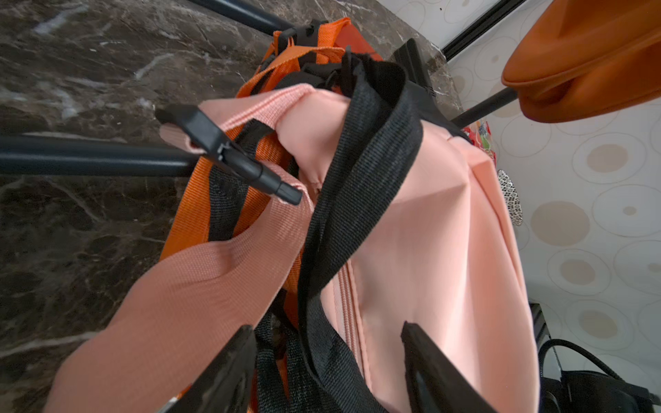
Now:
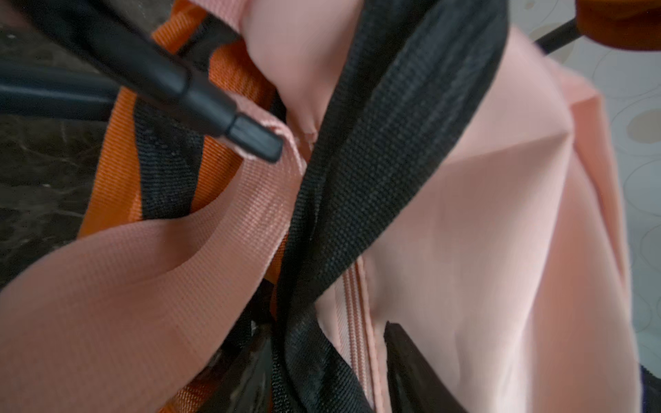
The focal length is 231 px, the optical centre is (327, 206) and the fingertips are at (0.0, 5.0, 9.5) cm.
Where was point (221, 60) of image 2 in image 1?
[262, 142]
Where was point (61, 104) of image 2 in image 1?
[147, 165]
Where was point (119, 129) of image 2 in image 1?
[196, 184]
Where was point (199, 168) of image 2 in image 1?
[242, 207]
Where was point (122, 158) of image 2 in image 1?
[195, 202]
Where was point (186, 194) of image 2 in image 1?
[233, 224]
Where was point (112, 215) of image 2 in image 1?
[185, 239]
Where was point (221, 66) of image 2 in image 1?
[262, 145]
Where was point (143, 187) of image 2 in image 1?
[210, 220]
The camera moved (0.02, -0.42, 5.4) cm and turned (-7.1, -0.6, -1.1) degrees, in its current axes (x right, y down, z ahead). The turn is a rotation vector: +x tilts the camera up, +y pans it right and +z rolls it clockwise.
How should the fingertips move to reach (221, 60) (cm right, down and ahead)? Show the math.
Same point in image 1: (262, 142)
Lens distortion: small
Corrected for the turn = (262, 142) rotated by (7.1, 0.6, 1.1) degrees = (263, 109)
Disparity in y = 109 - 60 = 49 px
Pixels from centre = 109 - 206 = -97 px
Depth = (focal length × move down - pixels from centre × move ahead) / disparity = (231 × (-0.42) - (-97) × 5.4) / 49 = (-97.02 - (-523.8)) / 49 = 426.78 / 49 = 8.7 cm
Right of the camera ≈ -4.0 cm
Down from the camera ≈ -5.1 cm
Offset = (right, down, depth) - fingertips = (-4.0, -5.1, 8.7) - (0.0, 5.0, 9.5) = (-4.0, -10.1, -0.8) cm
Would the fingertips close on that exact spot? no
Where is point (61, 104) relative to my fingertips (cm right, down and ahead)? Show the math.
Same point in image 1: (147, 165)
Lens distortion: small
Corrected for the turn = (147, 165) rotated by (7.1, 0.6, 1.1) degrees = (146, 132)
Disparity in x = 146 - 61 = 85 px
Pixels from centre = 146 - 327 = -181 px
Depth = (focal length × move right - pixels from centre × move ahead) / disparity = (231 × 0.02 - (-181) × 5.4) / 85 = (4.62 - (-977.4)) / 85 = 982.02 / 85 = 11.6 cm
Right of the camera ≈ -13.4 cm
Down from the camera ≈ -4.8 cm
Offset = (right, down, depth) - fingertips = (-13.4, -4.8, 11.6) - (0.0, 5.0, 9.5) = (-13.4, -9.8, 2.1) cm
Would the fingertips close on that exact spot? no
